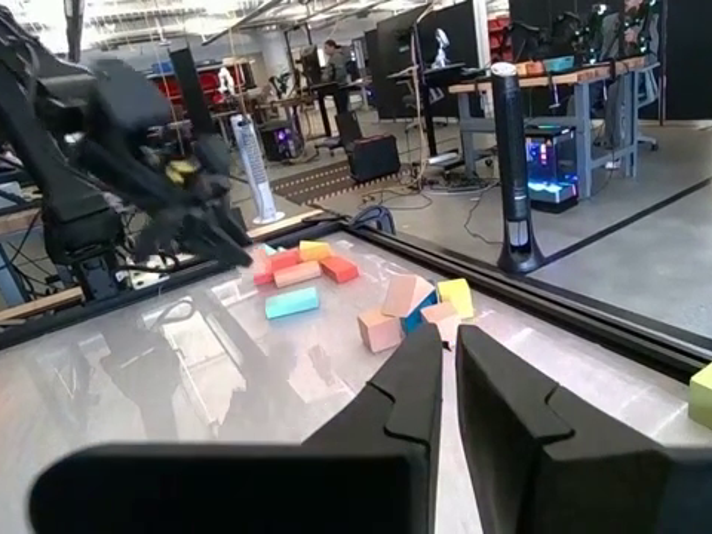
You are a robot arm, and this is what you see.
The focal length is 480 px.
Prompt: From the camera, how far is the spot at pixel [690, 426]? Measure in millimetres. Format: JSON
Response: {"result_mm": 294}

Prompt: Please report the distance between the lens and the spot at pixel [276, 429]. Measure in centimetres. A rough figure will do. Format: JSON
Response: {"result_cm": 38}

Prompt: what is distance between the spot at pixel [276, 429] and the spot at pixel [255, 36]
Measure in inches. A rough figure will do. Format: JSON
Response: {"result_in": 189}

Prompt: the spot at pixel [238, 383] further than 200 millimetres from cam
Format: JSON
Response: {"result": true}

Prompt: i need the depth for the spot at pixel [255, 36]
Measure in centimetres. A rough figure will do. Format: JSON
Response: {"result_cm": 453}

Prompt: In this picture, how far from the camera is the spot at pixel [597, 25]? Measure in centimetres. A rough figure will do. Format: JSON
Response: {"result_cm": 306}

